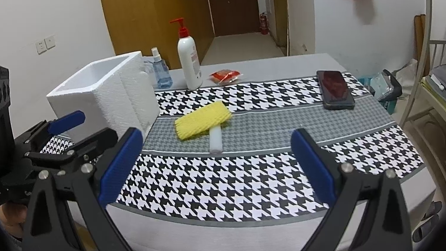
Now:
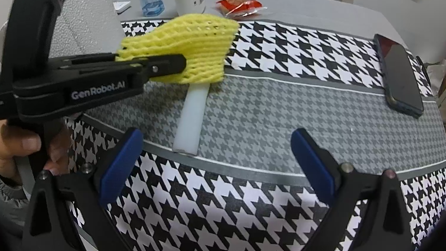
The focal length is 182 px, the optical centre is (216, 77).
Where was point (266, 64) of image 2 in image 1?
[248, 106]
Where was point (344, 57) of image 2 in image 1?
[294, 92]
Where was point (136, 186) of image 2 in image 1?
[192, 174]
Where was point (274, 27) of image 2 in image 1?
[249, 85]
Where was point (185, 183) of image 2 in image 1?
[220, 164]
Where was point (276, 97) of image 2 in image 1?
[256, 120]
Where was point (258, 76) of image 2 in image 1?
[244, 112]
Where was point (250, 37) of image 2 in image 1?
[236, 94]
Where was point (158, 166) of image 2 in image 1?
[203, 161]
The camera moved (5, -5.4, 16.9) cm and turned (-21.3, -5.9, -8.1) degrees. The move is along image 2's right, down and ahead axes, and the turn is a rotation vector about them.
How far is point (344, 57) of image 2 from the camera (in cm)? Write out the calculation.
Match in image 1: (294, 92)
Lens distortion: too large to triangulate
Estimated depth ≈ 21.3 cm
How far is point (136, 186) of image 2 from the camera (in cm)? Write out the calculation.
Match in image 1: (192, 174)
Lens distortion: too large to triangulate
Estimated depth ≈ 13.2 cm
